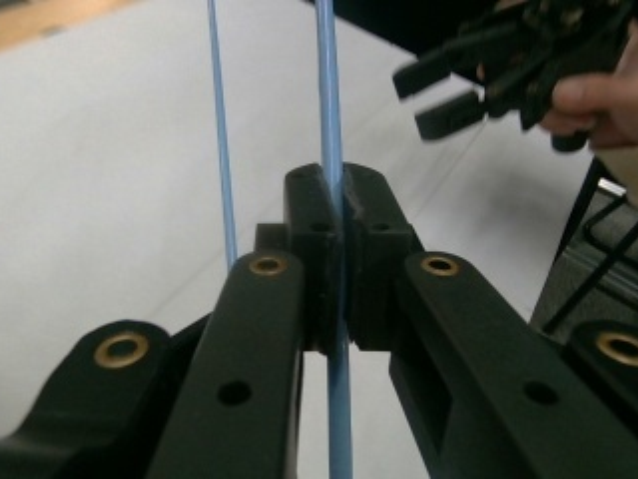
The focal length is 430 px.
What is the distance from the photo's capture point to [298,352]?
0.205ft

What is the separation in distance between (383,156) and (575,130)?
146 mm

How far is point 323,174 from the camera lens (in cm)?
11.4

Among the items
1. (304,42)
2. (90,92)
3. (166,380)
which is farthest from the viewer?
(304,42)

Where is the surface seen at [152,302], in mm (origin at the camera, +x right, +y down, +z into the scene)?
(-103, 39, 263)

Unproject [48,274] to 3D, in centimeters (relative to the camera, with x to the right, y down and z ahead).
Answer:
(-16.8, 2.2, 25.9)

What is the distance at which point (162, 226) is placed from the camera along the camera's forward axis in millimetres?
298

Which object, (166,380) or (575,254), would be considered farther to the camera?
(575,254)

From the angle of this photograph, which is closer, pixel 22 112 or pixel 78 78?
pixel 22 112

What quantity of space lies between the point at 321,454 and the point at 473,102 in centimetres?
22.3

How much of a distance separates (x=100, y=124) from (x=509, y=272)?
1.138 feet

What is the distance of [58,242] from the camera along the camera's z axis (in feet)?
0.899

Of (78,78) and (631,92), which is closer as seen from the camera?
(631,92)

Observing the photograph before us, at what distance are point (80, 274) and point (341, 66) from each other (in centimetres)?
33.7

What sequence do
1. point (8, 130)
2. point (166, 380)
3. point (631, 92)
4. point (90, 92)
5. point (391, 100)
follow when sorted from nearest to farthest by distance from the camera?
point (166, 380) → point (631, 92) → point (8, 130) → point (90, 92) → point (391, 100)

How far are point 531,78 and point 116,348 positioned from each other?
0.282m

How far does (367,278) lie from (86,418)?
5.5cm

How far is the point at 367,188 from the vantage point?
4.12 inches

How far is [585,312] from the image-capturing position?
119.8 centimetres

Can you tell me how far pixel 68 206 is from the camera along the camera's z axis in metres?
0.293

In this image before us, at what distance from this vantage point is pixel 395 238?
3.38 inches

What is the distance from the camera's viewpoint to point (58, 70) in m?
0.378

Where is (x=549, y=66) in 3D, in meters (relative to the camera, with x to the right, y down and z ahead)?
(0.137, -0.103, 0.261)
